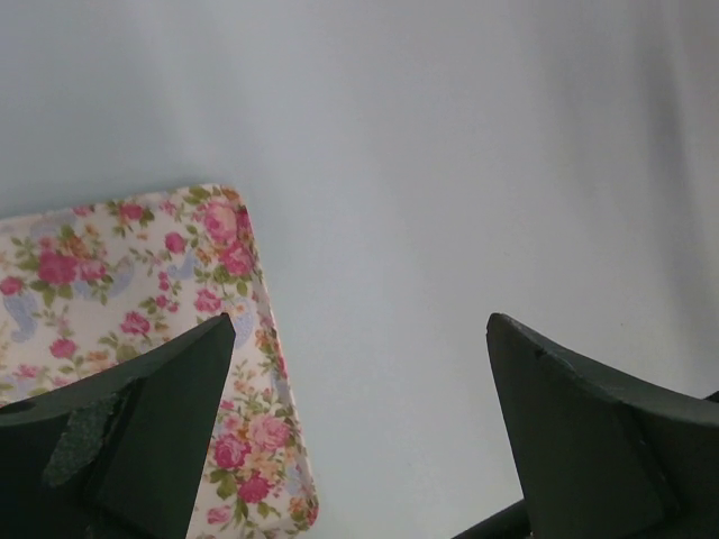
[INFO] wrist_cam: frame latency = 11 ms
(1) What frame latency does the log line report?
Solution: 11 ms
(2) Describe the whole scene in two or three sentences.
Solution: The camera looks down on a plain, pale grey surface with soft shadows across it. A flat item with pink roses and green leaves on a light background lies at the left. Two dark gripper fingers reach in from the lower left and lower right.
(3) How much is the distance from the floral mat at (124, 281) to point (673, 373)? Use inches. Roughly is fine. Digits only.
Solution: 22
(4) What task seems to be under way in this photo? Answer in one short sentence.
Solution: A gripper seems to be held open above a table, but no clear task can be made out.
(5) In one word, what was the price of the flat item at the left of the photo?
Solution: Unknown
